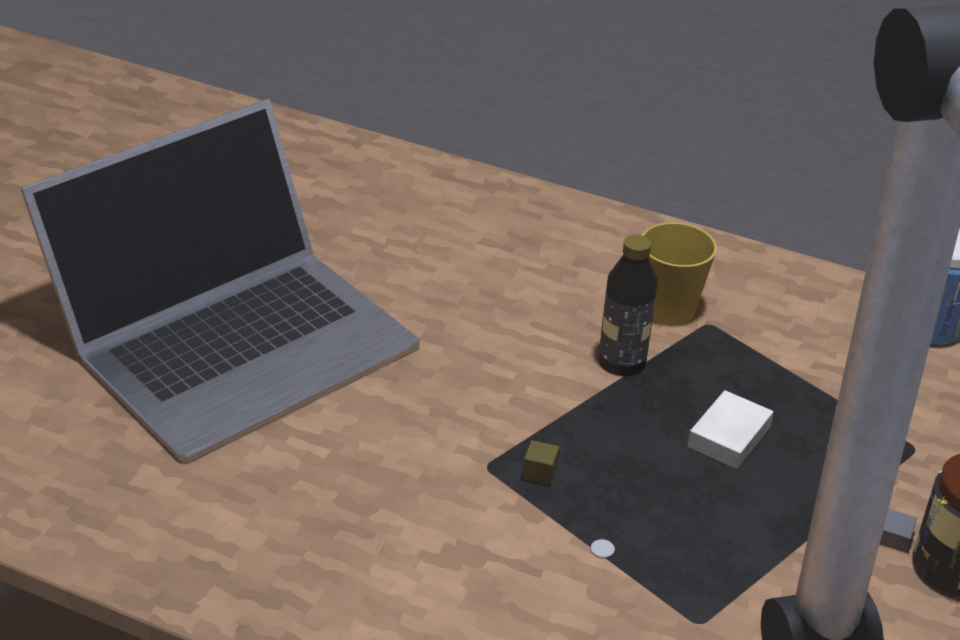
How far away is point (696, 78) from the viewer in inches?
142.40

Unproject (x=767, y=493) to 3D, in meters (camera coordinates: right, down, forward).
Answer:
(0.303, 0.183, 1.659)

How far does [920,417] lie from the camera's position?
1.77 meters

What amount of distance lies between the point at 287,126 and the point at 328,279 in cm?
37.9

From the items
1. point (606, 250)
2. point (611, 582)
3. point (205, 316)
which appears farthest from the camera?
point (606, 250)

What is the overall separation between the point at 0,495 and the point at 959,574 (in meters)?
0.96

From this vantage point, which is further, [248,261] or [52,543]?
[248,261]

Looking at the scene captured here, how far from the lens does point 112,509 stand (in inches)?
62.93

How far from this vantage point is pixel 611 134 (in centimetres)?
340.5

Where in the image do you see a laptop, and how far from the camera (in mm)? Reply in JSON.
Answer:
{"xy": [204, 283], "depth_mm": 1854}

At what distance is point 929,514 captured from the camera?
5.047 feet

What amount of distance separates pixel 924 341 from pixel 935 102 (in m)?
0.21

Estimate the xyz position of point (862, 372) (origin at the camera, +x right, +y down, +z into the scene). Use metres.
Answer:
(0.289, 0.040, 1.193)

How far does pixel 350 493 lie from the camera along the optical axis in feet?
5.35

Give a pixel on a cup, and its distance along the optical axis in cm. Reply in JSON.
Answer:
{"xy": [679, 279], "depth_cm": 182.4}

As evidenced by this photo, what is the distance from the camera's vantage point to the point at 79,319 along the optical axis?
5.785ft

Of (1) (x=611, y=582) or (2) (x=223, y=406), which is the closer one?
(1) (x=611, y=582)

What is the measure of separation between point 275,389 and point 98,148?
57.7 centimetres

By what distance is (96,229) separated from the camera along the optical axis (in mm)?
1763
